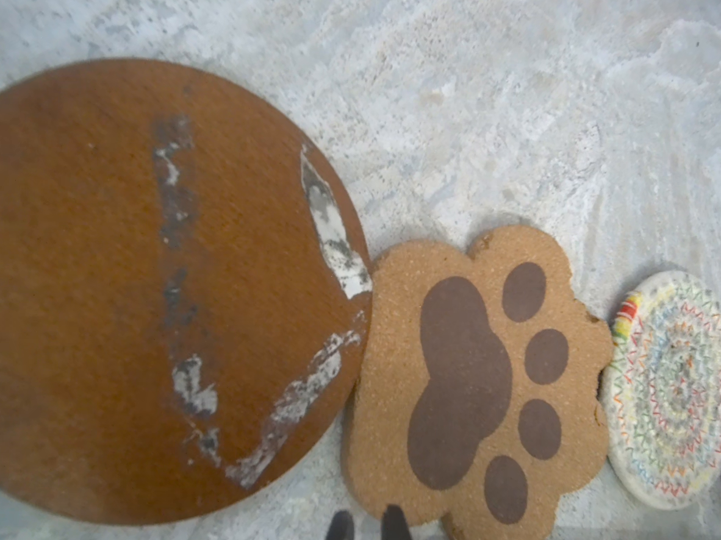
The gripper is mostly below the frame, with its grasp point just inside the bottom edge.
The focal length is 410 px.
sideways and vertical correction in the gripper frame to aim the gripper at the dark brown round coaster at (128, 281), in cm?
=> left 5 / up 5
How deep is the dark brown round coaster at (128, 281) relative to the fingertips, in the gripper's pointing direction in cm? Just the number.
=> 3
